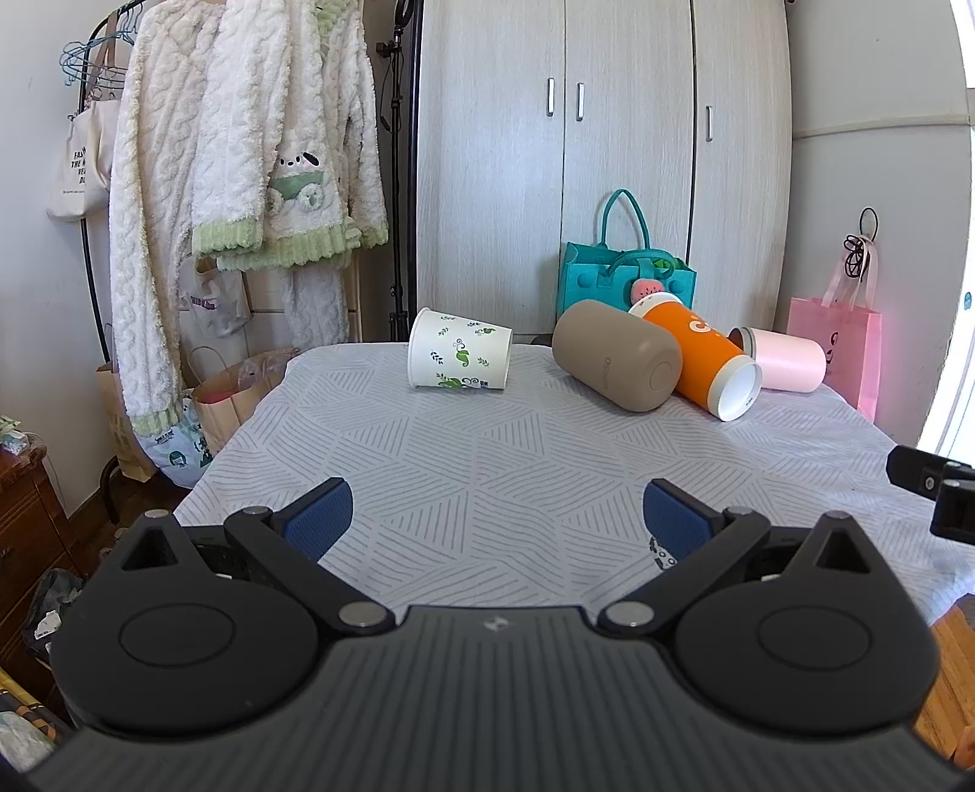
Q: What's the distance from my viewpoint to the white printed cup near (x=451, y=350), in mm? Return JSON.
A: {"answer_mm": 364}
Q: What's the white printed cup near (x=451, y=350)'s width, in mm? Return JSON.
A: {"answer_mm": 82}
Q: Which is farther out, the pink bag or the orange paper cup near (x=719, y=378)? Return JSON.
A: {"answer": "pink bag"}
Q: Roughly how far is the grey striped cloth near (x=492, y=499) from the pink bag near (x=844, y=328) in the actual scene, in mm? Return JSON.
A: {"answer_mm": 962}
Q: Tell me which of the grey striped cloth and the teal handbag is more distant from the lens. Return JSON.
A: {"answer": "teal handbag"}
